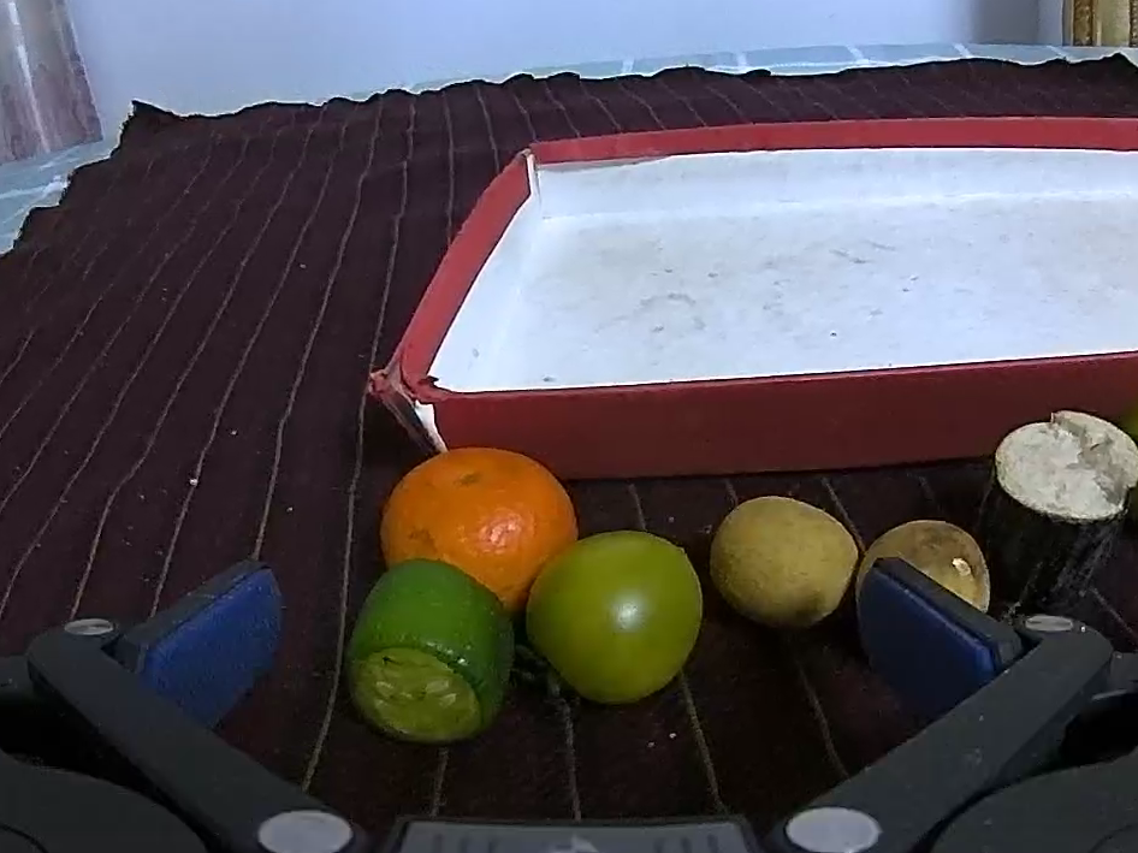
In terms of distance from the camera, is the green fruit at pixel (x=616, y=608) closer or farther than the dark striped cloth at pixel (x=135, y=402)?
Closer
i need to know: does the orange fruit at pixel (x=490, y=516) go farther from the camera or closer to the camera when it's moved to the dark striped cloth at pixel (x=135, y=402)?
Farther
Taking the orange fruit at pixel (x=490, y=516) as the fixed target, in which direction, right or left, must the dark striped cloth at pixel (x=135, y=402) travel within the frame?
Right
I'm trying to figure out the layout here. Is the dark striped cloth at pixel (x=135, y=402) on the left or the right of the green fruit at pixel (x=616, y=608) in the photo?
Left
Quick one: the green fruit at pixel (x=616, y=608) wider than 1.5 centimetres?
Yes
In the image, to move the green fruit at pixel (x=616, y=608) to the dark striped cloth at pixel (x=135, y=402), is the direction down or up?
Up
